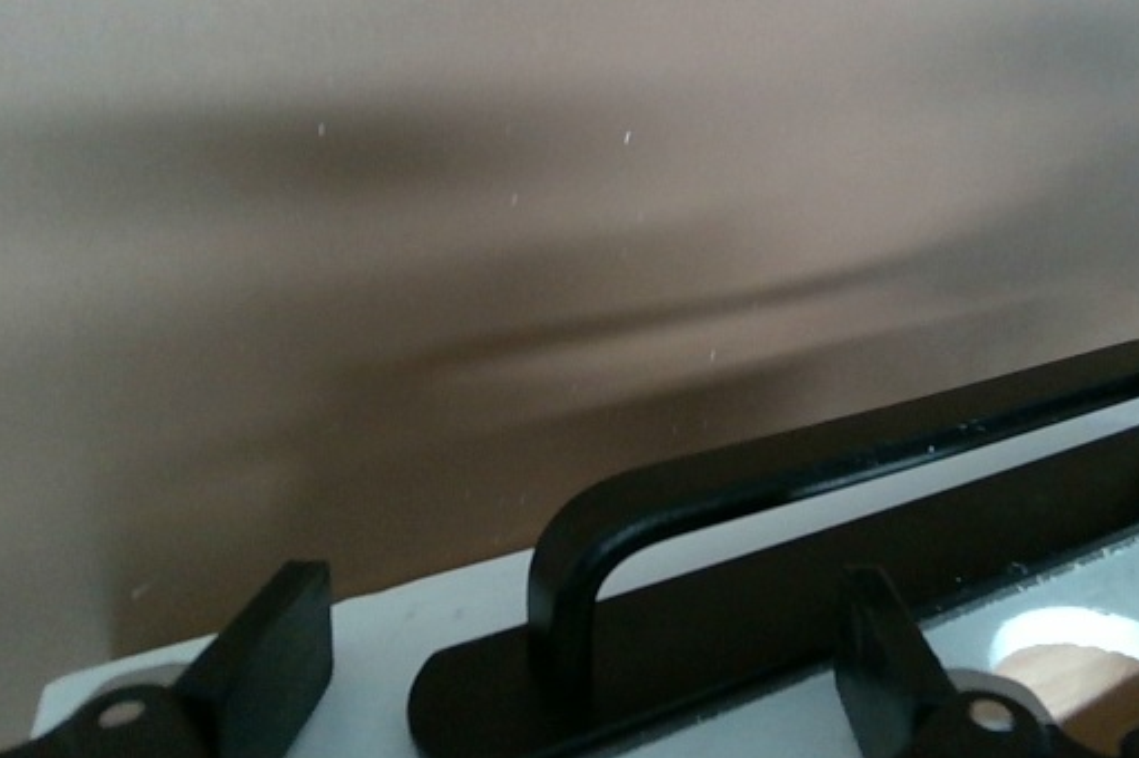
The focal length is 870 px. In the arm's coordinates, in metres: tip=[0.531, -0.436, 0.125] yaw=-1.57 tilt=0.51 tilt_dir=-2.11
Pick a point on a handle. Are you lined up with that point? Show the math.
Handle: pixel (814, 482)
Going straight down, the gripper lands at: (587, 583)
Error right in the picture: about 0.040 m
Error up in the picture: about 0.020 m
Picture right, in the arm's axes = (cos(yaw), sin(yaw)) = (cos(-1.57), sin(-1.57)) = (0.001, -1.000)
Picture up, in the arm's axes = (-sin(yaw), cos(yaw)) = (1.000, 0.001)
Move = error right * picture right + error up * picture up = 0.040 * (0.001, -1.000) + 0.020 * (1.000, 0.001) = (0.020, -0.040) m
New position = tip + move = (0.531, -0.436) + (0.020, -0.040) = (0.551, -0.476) m
Distance to move = sqrt(0.020^2 + (-0.040)^2) = 0.045 m
Lined up (within 0.02 m)? 0.045 >= 0.02, so no
